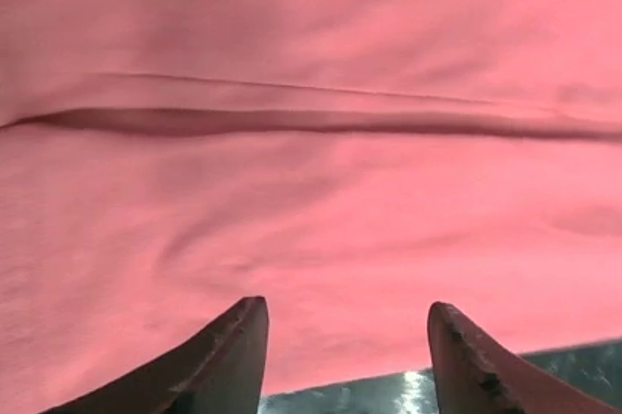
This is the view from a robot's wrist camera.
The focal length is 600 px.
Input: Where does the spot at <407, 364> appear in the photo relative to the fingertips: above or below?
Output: below
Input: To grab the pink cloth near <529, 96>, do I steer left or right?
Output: right
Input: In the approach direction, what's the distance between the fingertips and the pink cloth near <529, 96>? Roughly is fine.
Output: ~10 centimetres
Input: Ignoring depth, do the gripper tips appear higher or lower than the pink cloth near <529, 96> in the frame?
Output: lower
